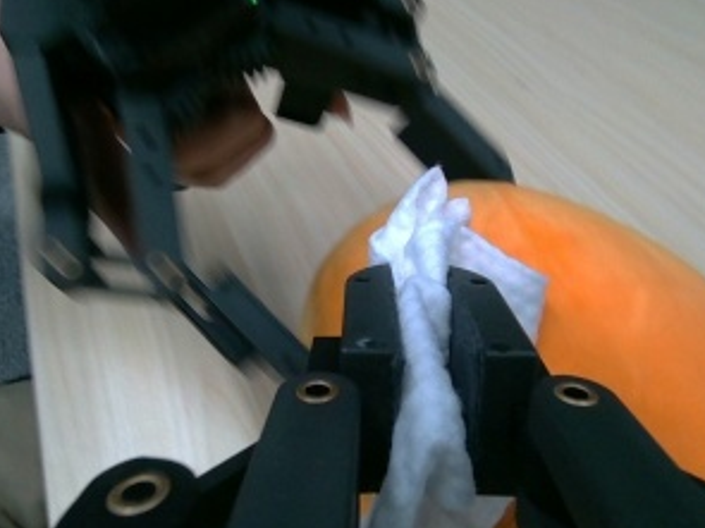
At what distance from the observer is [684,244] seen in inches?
10.93

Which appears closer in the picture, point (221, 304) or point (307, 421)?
point (307, 421)

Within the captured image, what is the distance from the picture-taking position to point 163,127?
131 millimetres

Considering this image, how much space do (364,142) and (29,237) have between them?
20.1 centimetres

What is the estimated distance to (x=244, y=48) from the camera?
145mm

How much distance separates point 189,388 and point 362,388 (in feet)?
0.565

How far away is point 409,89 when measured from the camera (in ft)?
0.496

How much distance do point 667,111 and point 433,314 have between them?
0.355 metres

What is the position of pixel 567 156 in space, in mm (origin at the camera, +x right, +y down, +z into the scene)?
(136, -68, 326)

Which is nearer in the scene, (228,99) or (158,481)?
(158,481)

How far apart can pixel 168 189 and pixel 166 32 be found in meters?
0.042

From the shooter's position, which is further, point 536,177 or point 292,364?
point 536,177

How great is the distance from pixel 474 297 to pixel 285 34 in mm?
95

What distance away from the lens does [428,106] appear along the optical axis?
0.151 metres

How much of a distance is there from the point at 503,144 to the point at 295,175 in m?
0.135

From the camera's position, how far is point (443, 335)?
0.298ft

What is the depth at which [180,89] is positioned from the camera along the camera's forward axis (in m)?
0.140

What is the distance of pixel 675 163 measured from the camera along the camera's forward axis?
12.66 inches

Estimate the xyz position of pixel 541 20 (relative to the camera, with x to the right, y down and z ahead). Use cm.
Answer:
(16.3, -21.1, 44.6)

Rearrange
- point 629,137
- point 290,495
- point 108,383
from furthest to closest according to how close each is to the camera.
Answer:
point 629,137 → point 108,383 → point 290,495

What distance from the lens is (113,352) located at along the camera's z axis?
23.7 centimetres

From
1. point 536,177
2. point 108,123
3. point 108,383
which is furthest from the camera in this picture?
point 536,177

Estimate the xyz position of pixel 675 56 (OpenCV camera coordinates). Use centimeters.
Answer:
(25.6, -16.5, 40.7)
